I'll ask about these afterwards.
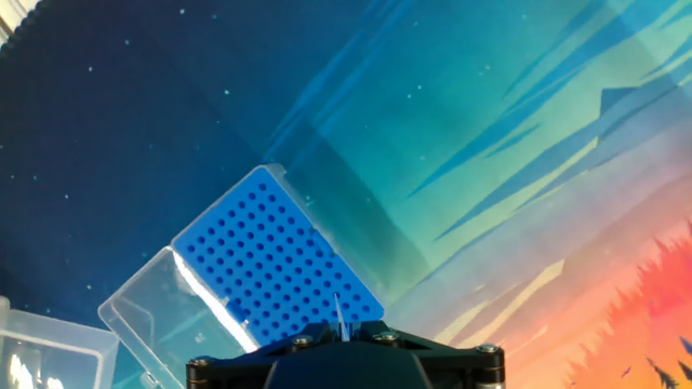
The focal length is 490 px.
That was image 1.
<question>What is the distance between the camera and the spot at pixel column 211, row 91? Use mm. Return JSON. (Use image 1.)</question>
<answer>{"value_mm": 329}</answer>
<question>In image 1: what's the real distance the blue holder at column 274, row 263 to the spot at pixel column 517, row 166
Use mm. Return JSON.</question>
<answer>{"value_mm": 166}</answer>
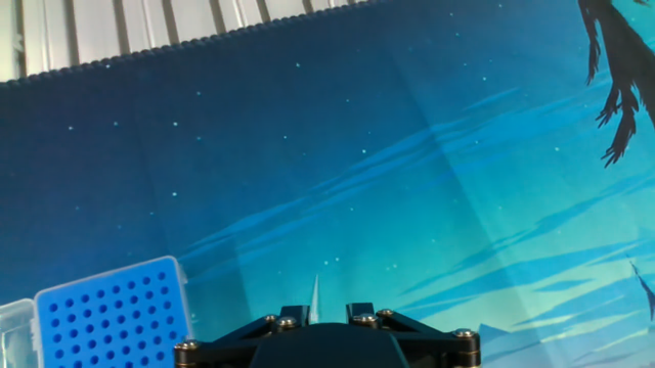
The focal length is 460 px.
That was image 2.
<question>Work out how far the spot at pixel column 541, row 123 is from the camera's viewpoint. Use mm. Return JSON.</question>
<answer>{"value_mm": 391}</answer>
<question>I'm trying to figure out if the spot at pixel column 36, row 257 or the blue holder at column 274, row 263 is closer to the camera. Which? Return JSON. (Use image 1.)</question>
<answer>{"value": "blue holder at column 274, row 263"}</answer>
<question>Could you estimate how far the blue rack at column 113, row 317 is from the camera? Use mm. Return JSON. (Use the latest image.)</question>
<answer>{"value_mm": 272}</answer>
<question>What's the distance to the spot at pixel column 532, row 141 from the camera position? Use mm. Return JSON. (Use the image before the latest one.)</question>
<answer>{"value_mm": 308}</answer>
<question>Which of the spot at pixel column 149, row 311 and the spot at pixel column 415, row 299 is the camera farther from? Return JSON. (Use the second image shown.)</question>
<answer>{"value": "spot at pixel column 415, row 299"}</answer>
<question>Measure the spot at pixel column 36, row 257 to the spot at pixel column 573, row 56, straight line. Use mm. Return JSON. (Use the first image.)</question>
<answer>{"value_mm": 397}</answer>
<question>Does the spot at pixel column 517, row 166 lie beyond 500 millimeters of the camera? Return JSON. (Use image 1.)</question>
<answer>{"value": false}</answer>
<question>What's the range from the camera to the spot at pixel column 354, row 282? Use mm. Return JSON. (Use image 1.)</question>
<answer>{"value_mm": 304}</answer>
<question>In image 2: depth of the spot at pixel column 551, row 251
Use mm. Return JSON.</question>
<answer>{"value_mm": 349}</answer>
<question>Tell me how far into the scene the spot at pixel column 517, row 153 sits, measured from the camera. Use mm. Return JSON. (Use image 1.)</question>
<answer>{"value_mm": 311}</answer>
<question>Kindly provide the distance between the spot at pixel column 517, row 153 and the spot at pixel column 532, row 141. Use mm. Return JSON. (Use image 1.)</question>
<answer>{"value_mm": 12}</answer>
